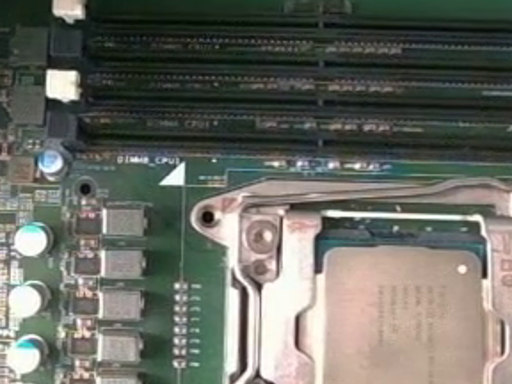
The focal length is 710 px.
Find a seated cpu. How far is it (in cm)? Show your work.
Pixel: (400, 333)
Endpoints: (299, 337), (484, 337)
Size in pixels = 484 − 299 = 185 px
Real size ≈ 4.4 cm
Depth = focal length × real size / size in pixels = 710 × 4.4 / 185 = 16.9 cm
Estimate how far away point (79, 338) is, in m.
0.179
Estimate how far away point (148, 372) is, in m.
0.178
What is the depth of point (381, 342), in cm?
16.9
